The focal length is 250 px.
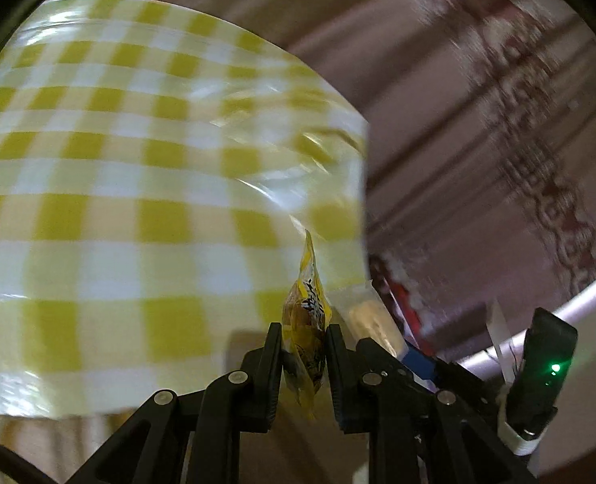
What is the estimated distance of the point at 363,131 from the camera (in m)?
0.335

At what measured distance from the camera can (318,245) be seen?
339 mm

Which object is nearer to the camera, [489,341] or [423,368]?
[423,368]

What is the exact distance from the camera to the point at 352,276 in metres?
0.335

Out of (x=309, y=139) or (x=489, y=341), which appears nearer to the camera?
(x=309, y=139)

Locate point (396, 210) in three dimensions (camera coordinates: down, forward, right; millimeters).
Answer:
(-150, 1055, 439)

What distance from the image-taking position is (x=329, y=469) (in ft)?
0.536

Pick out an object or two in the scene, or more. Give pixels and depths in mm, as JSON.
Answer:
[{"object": "table", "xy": [106, 214], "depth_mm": 184}, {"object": "yellow snack packet", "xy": [305, 310], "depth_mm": 110}]

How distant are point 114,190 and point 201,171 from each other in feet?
0.394

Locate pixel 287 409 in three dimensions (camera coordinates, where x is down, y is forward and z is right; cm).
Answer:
(14.9, 18.7, -1.0)

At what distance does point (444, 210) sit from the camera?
54.74 inches

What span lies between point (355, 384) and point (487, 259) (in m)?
1.579

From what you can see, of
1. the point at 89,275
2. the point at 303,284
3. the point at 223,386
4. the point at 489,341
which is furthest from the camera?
the point at 489,341

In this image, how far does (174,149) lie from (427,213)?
1319mm

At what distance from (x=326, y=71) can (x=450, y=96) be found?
397 millimetres

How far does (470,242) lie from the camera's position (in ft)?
4.165

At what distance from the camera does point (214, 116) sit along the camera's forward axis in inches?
13.94

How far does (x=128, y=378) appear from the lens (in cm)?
12.7
